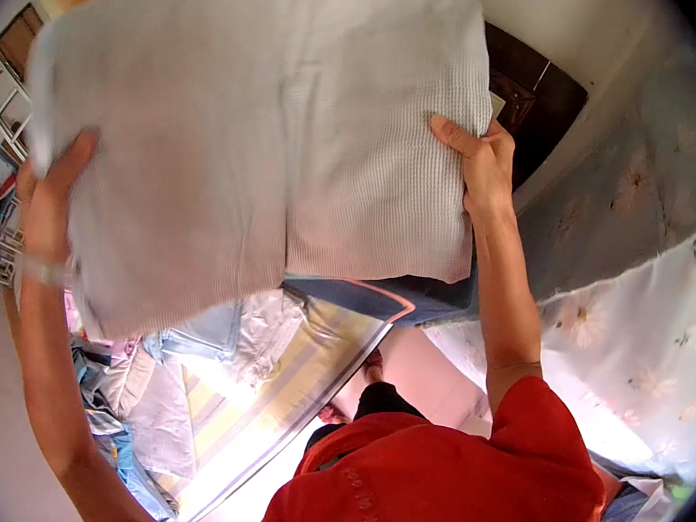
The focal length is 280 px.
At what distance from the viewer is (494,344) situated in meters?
0.289

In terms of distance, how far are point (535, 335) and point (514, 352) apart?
33 millimetres

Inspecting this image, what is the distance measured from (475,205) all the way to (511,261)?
0.217 feet

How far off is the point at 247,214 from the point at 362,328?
0.605m

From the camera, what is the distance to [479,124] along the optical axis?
0.219 meters

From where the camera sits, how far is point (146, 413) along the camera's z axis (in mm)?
642

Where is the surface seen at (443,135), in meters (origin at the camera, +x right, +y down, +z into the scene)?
(0.090, -0.115, 0.229)

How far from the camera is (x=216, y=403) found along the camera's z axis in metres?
0.721

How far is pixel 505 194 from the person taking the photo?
0.722 ft

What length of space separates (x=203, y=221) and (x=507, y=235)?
11.78 inches

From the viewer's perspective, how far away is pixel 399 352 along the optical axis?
4.093ft

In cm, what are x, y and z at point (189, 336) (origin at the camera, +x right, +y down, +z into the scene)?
(-44.2, 21.4, 67.8)

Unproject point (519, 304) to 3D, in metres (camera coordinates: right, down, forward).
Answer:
(0.182, 0.046, 0.255)

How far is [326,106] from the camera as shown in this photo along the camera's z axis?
0.299 metres

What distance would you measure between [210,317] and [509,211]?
746 millimetres

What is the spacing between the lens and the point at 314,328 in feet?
2.602

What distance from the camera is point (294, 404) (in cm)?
73.3
